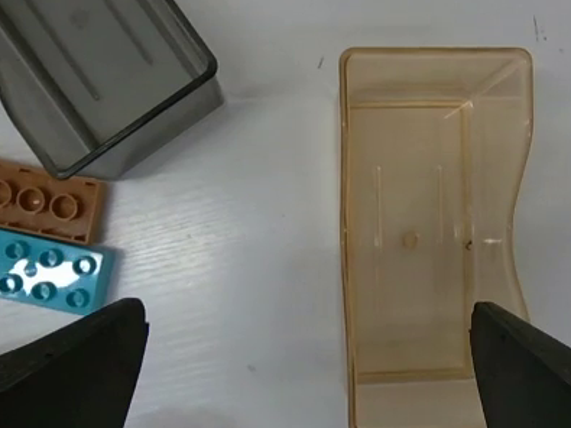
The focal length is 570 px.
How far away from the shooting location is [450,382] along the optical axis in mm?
282

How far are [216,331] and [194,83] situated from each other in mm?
127

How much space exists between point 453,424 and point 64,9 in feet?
0.874

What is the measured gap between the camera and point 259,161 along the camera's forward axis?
294 millimetres

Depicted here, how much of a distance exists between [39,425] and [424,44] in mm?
259

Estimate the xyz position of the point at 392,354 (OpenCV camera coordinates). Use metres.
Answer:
(0.056, 0.073, 0.289)

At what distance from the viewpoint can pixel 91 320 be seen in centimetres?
12.9

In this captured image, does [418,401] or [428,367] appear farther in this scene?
[428,367]

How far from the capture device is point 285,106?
29.4cm

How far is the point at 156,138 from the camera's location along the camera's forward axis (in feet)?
0.878

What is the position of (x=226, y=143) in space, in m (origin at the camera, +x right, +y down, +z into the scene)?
(-0.030, -0.035, 0.294)

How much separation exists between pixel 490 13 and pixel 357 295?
0.163m

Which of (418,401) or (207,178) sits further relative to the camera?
(207,178)

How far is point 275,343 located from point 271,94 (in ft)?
0.418

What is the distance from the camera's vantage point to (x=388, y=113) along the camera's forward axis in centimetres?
29.2

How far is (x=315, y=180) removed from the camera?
29.3 cm

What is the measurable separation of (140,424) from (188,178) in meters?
0.128

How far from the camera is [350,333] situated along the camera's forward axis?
28.9 cm

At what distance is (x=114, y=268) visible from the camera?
29.3 centimetres

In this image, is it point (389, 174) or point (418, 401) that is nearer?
point (418, 401)

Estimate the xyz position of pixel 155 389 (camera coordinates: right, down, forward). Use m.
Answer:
(-0.066, 0.090, 0.290)
